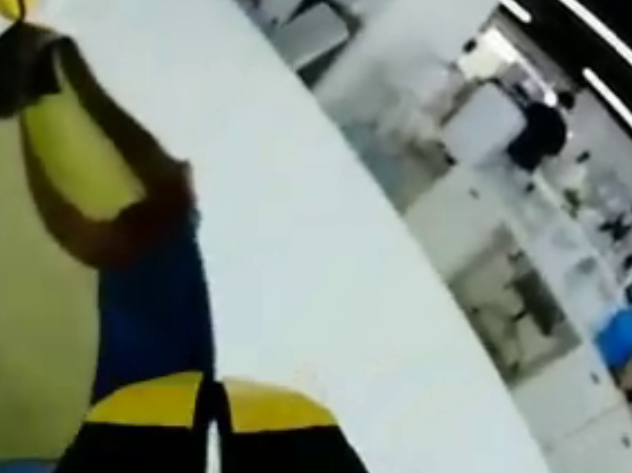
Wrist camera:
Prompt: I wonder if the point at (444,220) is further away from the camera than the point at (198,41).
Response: Yep

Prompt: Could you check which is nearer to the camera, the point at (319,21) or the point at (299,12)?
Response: The point at (319,21)

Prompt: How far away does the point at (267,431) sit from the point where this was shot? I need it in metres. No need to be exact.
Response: About 0.1 metres

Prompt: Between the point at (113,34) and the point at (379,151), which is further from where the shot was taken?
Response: The point at (379,151)

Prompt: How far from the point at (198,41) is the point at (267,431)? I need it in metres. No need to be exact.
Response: About 1.3 metres

